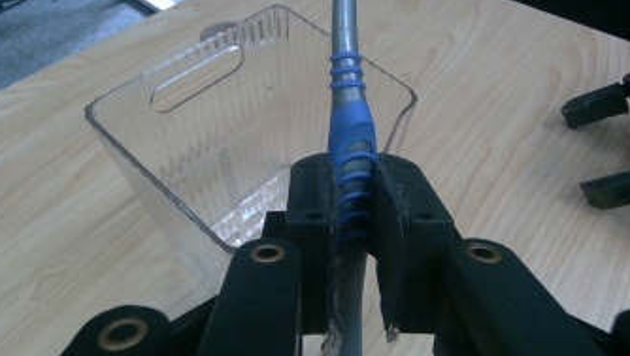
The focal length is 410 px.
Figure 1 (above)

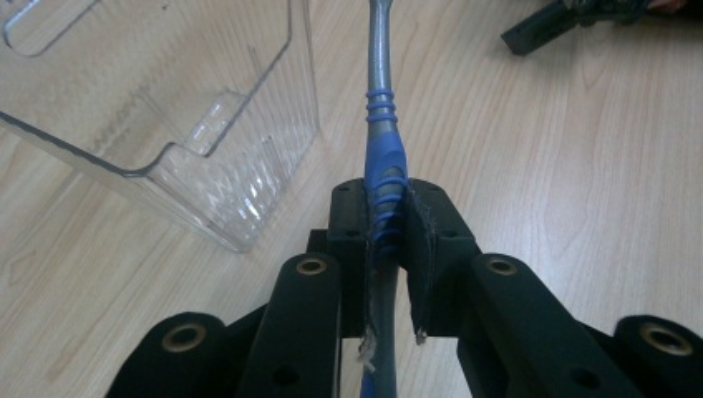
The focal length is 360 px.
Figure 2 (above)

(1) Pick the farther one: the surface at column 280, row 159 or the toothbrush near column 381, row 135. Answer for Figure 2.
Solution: The surface at column 280, row 159
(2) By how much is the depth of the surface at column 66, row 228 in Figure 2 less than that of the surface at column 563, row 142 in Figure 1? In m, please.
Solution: 0.098 m
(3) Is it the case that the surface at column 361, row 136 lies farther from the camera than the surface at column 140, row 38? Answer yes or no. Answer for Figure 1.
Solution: No
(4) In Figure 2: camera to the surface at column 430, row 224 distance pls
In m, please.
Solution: 0.083 m
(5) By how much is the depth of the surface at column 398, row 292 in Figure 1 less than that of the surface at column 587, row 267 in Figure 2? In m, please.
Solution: 0.116 m
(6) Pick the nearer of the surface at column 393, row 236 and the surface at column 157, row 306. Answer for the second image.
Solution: The surface at column 393, row 236
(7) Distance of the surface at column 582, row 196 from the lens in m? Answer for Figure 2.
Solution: 0.214 m
